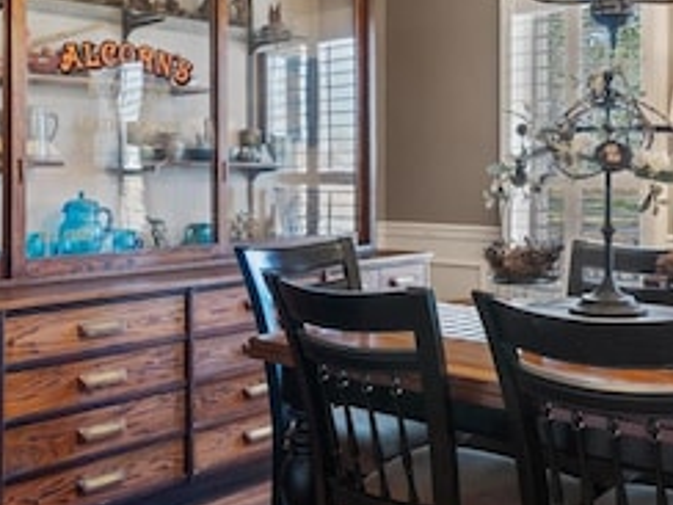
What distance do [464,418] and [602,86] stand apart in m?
0.84

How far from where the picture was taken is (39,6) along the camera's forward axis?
358 centimetres

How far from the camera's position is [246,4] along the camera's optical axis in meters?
4.10

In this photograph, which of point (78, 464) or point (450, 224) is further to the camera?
point (450, 224)

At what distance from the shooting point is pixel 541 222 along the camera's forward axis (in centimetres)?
448

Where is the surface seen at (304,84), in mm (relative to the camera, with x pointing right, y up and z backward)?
(-135, 788, -4366)

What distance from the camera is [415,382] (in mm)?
1872

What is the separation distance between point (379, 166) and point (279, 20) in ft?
4.12

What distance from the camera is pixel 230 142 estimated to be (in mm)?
4097

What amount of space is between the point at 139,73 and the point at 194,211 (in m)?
0.60

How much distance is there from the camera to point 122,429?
132 inches

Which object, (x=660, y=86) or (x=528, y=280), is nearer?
(x=528, y=280)

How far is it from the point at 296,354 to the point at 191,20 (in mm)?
2212

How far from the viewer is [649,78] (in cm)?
403

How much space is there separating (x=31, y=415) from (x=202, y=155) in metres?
1.31

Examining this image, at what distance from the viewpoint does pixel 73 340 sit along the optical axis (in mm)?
3225

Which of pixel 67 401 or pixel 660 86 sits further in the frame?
pixel 660 86

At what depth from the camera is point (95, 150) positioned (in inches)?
148

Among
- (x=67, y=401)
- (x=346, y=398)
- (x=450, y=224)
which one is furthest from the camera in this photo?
(x=450, y=224)

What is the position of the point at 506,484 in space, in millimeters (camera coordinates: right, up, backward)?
(393, -529, -2119)

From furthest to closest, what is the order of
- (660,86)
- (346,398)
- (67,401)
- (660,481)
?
(660,86) → (67,401) → (346,398) → (660,481)

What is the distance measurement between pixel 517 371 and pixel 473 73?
335 centimetres

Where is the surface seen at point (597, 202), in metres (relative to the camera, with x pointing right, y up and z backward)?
(1.24, 0.23, -4.27)
